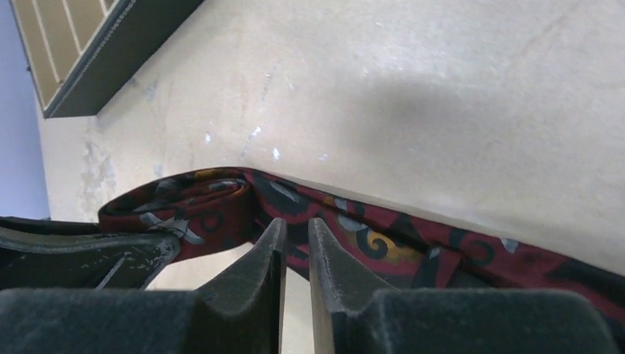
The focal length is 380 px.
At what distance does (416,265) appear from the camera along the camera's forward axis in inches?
6.85

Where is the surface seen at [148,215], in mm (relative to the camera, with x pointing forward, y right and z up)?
(208, -93, -22)

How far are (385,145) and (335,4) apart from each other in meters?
0.076

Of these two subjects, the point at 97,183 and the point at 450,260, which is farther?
the point at 97,183

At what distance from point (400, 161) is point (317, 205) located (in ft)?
0.173

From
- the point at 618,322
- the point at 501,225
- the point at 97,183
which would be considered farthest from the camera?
the point at 97,183

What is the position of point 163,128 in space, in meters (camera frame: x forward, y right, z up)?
(0.316, -0.127, 0.041)

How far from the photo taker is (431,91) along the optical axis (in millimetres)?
170

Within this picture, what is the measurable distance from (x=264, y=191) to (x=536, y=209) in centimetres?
14.6

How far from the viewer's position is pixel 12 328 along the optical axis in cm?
3.1

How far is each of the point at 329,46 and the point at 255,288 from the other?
154 mm

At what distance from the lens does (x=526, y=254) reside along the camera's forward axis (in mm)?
149

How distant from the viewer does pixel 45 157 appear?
54.1cm

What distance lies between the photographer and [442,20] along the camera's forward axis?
0.162 m

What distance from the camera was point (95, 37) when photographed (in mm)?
260

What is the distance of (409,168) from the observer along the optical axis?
0.599 feet

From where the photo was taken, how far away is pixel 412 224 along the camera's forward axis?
176 mm

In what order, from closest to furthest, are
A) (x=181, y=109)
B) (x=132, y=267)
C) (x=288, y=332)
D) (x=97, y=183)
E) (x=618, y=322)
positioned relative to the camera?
(x=618, y=322), (x=132, y=267), (x=288, y=332), (x=181, y=109), (x=97, y=183)

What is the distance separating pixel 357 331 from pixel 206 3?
26.2 centimetres

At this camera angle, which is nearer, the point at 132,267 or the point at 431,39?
the point at 431,39

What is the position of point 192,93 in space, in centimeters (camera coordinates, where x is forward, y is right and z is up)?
(28.2, -9.0, 6.3)

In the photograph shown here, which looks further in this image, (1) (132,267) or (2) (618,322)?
(1) (132,267)

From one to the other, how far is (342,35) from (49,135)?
1.632 feet
